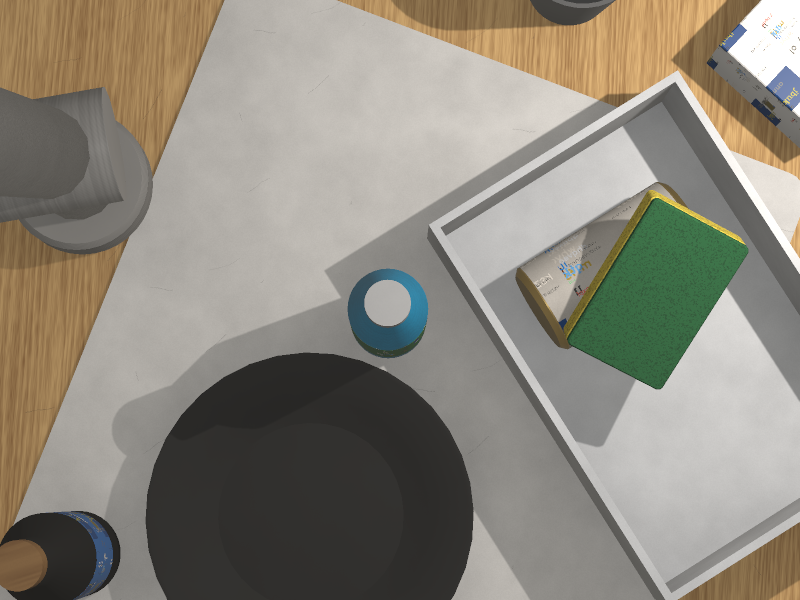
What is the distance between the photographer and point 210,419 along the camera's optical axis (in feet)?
4.68

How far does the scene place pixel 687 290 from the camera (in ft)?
4.45

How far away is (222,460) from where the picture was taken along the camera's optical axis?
1.43 meters

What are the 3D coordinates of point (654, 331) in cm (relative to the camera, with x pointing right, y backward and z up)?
(17.0, -136.5, -2.1)

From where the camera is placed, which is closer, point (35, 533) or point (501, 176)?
point (35, 533)

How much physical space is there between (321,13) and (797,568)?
0.52 metres

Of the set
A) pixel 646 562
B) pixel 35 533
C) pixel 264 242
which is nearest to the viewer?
pixel 35 533

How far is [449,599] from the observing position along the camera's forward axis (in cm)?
140.7

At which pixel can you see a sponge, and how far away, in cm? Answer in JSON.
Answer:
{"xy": [655, 290], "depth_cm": 135.5}

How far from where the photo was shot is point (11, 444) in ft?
4.74

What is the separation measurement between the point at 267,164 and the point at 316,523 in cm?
25.7

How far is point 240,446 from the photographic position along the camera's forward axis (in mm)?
1436

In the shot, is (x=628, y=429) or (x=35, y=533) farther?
(x=628, y=429)

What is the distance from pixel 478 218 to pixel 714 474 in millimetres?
245

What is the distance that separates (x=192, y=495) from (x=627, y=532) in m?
0.30

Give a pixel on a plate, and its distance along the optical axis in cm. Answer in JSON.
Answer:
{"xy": [309, 489], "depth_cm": 143.5}

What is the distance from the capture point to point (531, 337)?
56.94 inches

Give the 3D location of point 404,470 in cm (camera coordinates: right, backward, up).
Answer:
(0.3, -143.4, -11.9)

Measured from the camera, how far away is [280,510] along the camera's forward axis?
143.4 cm
